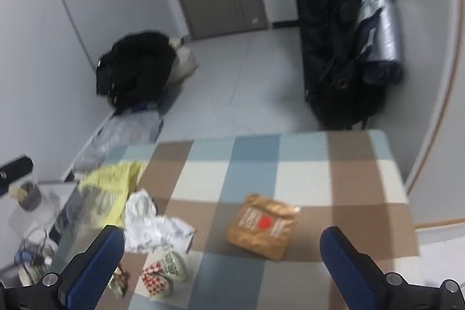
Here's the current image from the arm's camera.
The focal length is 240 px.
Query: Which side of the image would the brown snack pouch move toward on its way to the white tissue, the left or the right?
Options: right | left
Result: left
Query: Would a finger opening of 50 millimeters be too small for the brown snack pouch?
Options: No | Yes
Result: Yes
